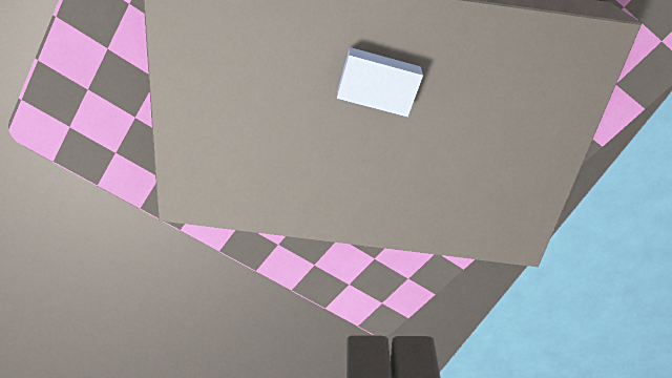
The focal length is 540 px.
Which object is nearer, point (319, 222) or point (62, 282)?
point (319, 222)

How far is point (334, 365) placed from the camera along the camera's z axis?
1.418 feet

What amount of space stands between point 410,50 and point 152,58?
0.121m

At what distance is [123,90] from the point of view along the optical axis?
0.310 metres

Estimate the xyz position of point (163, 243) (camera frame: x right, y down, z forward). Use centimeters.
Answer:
(-11.8, 3.7, 37.2)

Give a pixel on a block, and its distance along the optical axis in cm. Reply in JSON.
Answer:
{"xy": [379, 82], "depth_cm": 24.7}

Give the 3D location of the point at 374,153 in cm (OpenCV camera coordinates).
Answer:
(2.0, -1.8, 28.1)

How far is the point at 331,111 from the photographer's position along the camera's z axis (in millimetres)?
269

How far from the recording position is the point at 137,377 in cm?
45.0

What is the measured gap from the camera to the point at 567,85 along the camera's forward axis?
25.7 centimetres

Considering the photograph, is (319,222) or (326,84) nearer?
(326,84)

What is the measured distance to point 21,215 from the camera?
364 millimetres

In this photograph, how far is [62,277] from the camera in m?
0.393

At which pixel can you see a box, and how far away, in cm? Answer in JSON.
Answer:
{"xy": [370, 166], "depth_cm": 28.5}

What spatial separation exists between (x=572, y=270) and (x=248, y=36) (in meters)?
1.346

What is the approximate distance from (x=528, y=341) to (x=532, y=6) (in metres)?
1.473

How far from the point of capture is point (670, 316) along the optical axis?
4.816 feet

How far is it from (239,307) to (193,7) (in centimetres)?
23.1

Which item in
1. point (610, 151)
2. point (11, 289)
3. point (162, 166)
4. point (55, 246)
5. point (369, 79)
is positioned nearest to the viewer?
point (369, 79)
